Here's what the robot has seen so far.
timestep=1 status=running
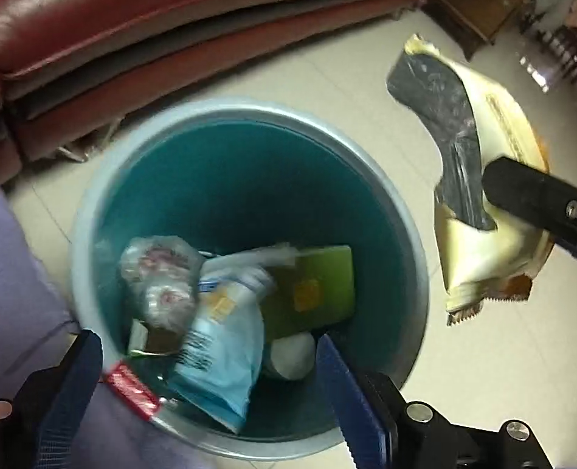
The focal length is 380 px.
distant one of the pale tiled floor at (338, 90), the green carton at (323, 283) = The pale tiled floor.
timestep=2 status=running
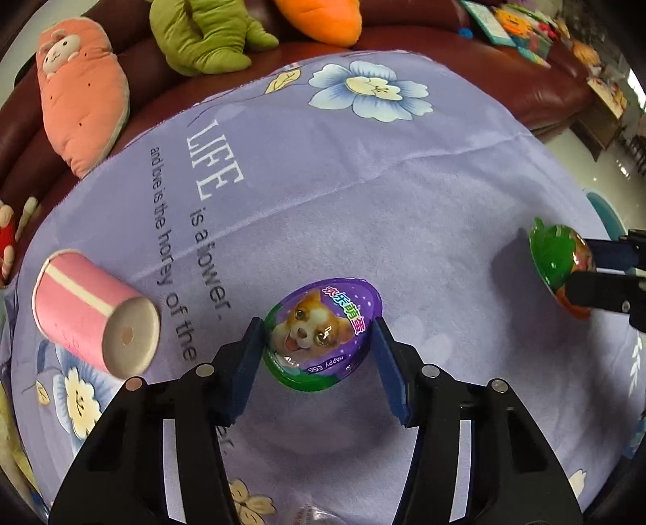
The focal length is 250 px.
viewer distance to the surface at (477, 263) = 12.5 cm.
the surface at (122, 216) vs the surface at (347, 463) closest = The surface at (347, 463).
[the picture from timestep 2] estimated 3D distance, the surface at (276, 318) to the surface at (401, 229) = 8.7 cm.
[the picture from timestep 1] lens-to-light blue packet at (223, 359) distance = 19.7 cm.
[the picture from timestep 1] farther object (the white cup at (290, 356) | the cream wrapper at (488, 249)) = The white cup.
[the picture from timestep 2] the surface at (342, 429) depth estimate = 10.1 cm.
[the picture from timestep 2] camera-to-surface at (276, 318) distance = 10.5 cm.
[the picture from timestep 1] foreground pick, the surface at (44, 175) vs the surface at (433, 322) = The surface at (44, 175).
